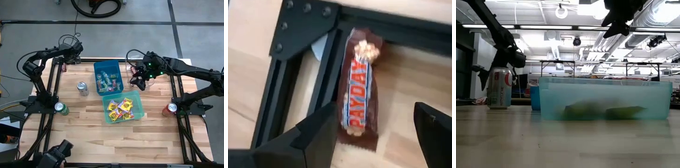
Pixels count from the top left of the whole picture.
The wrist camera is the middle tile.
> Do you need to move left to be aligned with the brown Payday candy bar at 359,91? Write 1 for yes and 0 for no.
1
